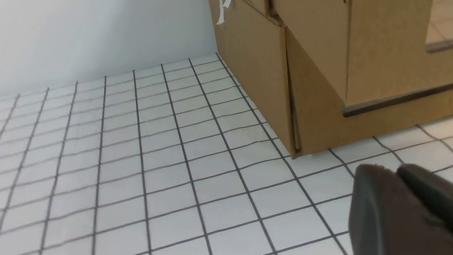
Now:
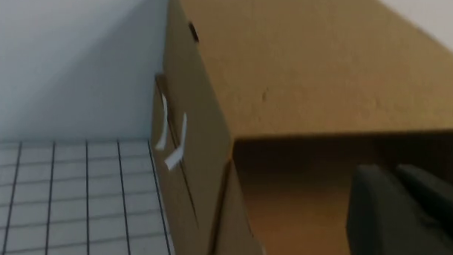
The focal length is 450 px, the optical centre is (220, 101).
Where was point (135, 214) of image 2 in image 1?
[213, 92]
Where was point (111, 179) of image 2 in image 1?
[188, 78]
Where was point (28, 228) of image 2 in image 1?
[120, 115]
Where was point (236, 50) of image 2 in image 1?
out of view
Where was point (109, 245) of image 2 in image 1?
[192, 112]
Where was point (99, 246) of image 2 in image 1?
[183, 113]
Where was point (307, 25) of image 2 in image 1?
out of view
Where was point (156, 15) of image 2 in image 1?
out of view
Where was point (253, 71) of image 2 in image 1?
out of view
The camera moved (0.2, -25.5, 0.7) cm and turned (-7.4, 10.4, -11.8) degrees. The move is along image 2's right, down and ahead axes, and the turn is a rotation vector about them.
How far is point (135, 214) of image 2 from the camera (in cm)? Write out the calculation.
Match in image 1: (213, 92)
Lens distortion: small
With the camera's turn undone = (213, 92) rotated by (7.4, -10.4, 11.8) degrees = (138, 23)
Parallax in y = 23 - 214 = -191 px
Pixels from centre = 23 - 101 = -78 px
Depth = (focal length · move down - pixels from centre · move ahead) / parallax = (450 · (-25.5) - (-78) · 0.7) / (-191) = (-11475 - (-54.6)) / (-191) = -11420.4 / (-191) = 59.8 cm
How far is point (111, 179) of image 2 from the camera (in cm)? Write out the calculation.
Match in image 1: (188, 78)
Lens distortion: small
With the camera's turn undone = (188, 78) rotated by (7.4, -10.4, 11.8) degrees = (115, 3)
Parallax in y = 3 - 179 = -176 px
Pixels from centre = 3 - 101 = -98 px
Depth = (focal length · move down - pixels from centre · move ahead) / parallax = (450 · (-25.5) - (-98) · 0.7) / (-176) = (-11475 - (-68.6)) / (-176) = -11406.4 / (-176) = 64.8 cm
